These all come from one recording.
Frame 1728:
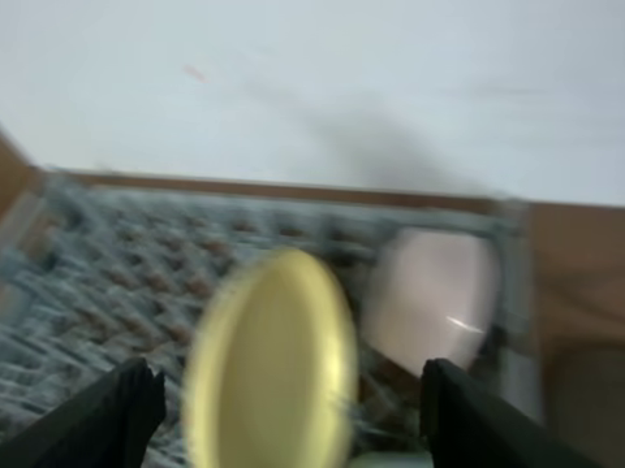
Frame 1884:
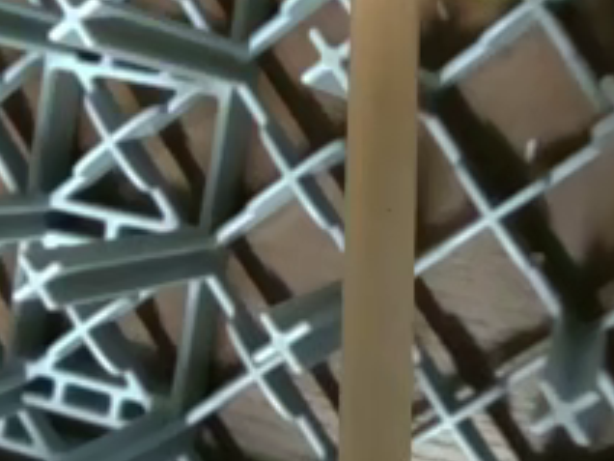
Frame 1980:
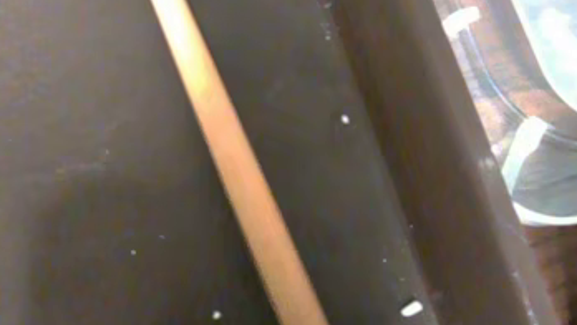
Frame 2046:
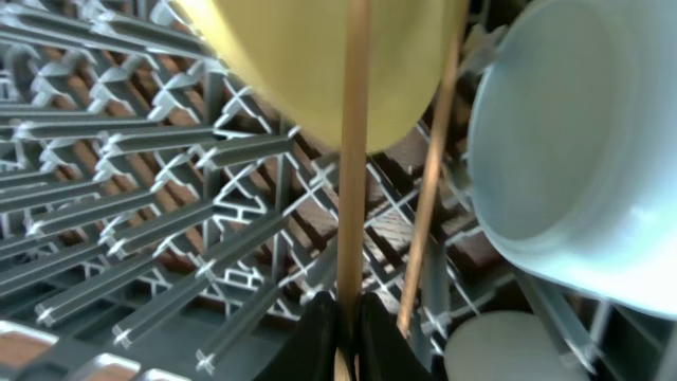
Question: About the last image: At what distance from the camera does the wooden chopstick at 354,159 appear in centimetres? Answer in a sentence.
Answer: The distance from the camera to the wooden chopstick at 354,159 is 9.0 cm.

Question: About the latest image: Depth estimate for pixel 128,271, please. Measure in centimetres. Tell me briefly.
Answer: The distance from the camera to pixel 128,271 is 24.9 cm.

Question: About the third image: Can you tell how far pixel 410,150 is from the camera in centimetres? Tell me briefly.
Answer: The picture puts pixel 410,150 at a depth of 10.6 cm.

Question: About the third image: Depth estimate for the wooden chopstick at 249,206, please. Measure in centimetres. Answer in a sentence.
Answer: Looking through the camera, the wooden chopstick at 249,206 is about 9.9 cm away.

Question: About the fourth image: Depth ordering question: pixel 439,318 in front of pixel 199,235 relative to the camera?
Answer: yes

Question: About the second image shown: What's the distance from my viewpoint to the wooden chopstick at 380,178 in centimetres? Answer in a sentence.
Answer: Judging by eye, the wooden chopstick at 380,178 is 9.5 cm from the camera.

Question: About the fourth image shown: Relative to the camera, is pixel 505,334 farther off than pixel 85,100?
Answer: no

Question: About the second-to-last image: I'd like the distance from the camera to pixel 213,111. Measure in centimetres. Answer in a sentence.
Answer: Relative to the camera, pixel 213,111 sits at a depth of 10.2 cm.

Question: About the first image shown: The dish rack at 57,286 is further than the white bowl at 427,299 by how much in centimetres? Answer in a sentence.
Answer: The front-to-back separation from the white bowl at 427,299 back to the dish rack at 57,286 is 16.3 cm.

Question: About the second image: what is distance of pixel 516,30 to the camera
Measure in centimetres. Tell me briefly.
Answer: From the lens, pixel 516,30 is about 23.9 cm away.

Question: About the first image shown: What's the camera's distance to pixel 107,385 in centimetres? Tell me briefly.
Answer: In camera coordinates, pixel 107,385 has a depth of 7.6 cm.

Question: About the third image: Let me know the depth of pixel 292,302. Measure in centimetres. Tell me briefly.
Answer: The camera sees pixel 292,302 at a depth of 9.6 cm.

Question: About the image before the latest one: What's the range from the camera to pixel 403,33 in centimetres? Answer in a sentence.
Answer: Seen from the camera, pixel 403,33 lies at a depth of 10.5 cm.

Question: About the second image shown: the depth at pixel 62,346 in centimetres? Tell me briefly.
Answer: The camera sees pixel 62,346 at a depth of 27.9 cm.

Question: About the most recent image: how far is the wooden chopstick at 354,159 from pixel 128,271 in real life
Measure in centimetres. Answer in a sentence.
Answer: From pixel 128,271 to the wooden chopstick at 354,159 it is 23.4 cm.

